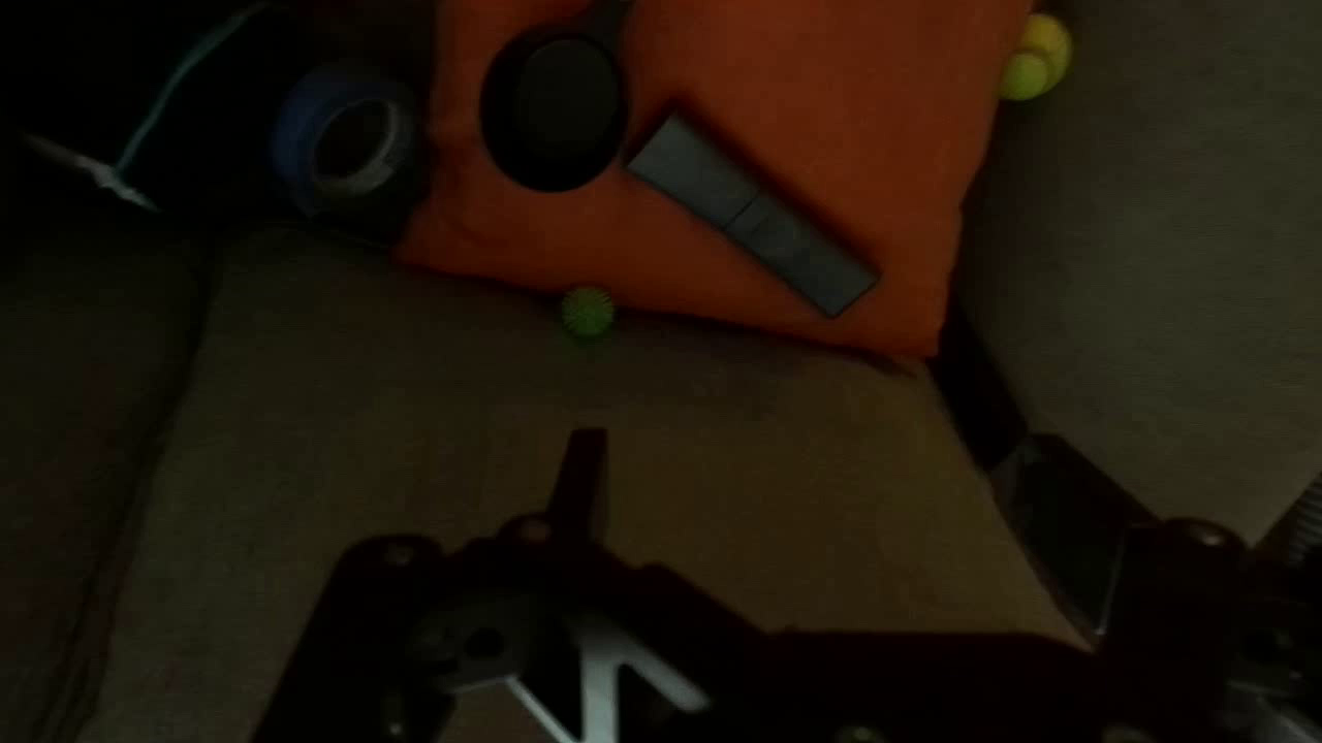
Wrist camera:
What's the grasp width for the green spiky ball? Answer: About 40 millimetres
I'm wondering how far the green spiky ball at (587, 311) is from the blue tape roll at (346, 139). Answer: About 214 millimetres
